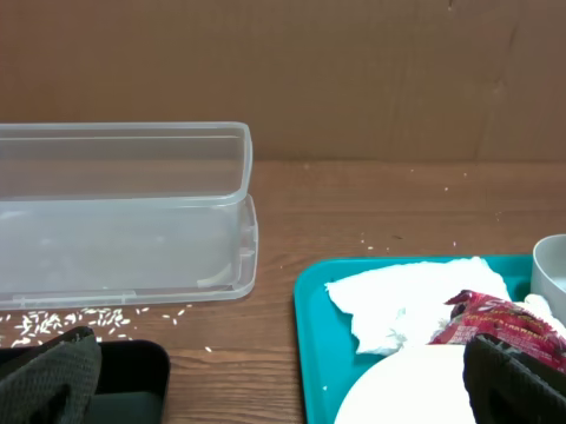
Am I right that the tub seen at (x=83, y=212) is closer to the camera than the surface at (x=518, y=19), or not? Yes.
Of the teal tray seen at (x=317, y=318) and the surface at (x=71, y=153), which is a longer way from the camera? surface at (x=71, y=153)
Is the surface at (x=544, y=298) nearer the camera than the surface at (x=456, y=266) is? Yes.
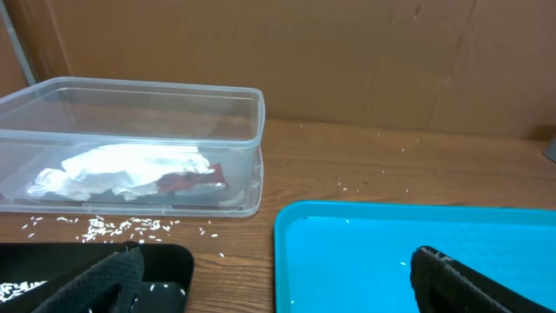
Am I right that the surface at (x=278, y=259) is closer to the camera than the red wrapper seen at (x=187, y=182), or not? Yes.
Of the surface at (x=485, y=192) and the surface at (x=309, y=136), which is a longer way from the camera? surface at (x=309, y=136)
Is the surface at (x=67, y=177) nearer the camera than the surface at (x=515, y=208) is? Yes.
